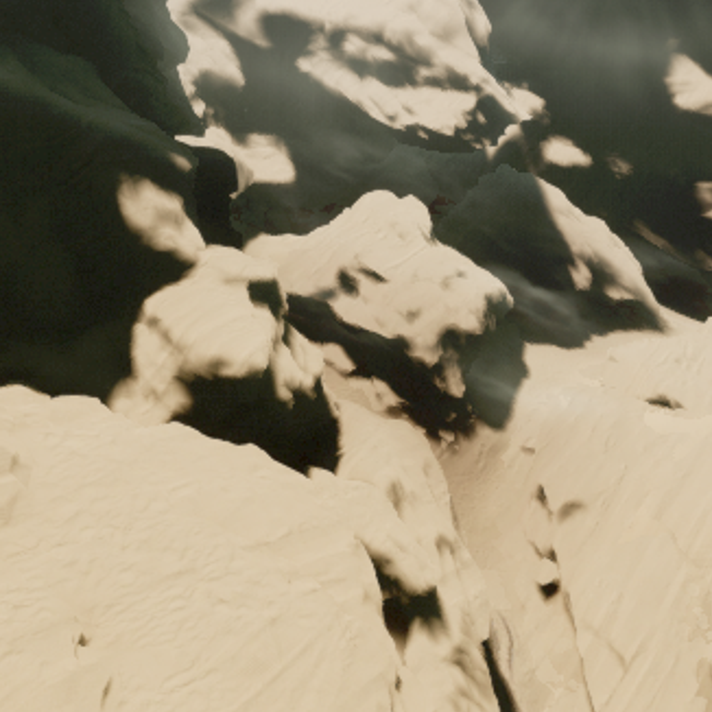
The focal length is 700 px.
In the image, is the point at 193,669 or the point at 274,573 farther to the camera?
the point at 274,573

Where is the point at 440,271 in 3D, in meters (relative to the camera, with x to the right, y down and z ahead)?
(6.18, -6.52, 50.98)

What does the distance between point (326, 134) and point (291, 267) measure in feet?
77.1

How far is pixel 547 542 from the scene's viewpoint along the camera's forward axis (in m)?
39.9

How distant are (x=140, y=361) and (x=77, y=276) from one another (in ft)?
16.5

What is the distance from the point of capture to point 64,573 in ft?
61.1

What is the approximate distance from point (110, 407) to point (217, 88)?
151ft

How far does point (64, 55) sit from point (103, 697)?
3228 centimetres

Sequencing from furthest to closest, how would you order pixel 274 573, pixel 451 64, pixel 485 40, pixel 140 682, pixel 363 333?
pixel 485 40, pixel 451 64, pixel 363 333, pixel 274 573, pixel 140 682

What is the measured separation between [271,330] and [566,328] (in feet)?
127

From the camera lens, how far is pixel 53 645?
16.6 metres

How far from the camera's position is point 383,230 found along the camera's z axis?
52.9 meters

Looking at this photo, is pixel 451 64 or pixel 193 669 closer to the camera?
pixel 193 669

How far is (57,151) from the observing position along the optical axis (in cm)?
3138

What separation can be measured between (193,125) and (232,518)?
3351cm

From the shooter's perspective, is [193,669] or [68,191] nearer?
[193,669]

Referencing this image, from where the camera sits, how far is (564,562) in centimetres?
3847

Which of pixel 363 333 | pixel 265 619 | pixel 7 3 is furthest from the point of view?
pixel 363 333

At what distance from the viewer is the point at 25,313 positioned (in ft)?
95.5

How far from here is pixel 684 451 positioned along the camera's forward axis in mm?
41672

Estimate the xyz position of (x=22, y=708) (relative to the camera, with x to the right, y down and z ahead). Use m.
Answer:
(-6.64, 6.81, 15.46)

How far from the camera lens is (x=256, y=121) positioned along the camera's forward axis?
223 ft

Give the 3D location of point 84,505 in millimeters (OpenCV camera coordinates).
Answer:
(-7551, 3920, 20517)
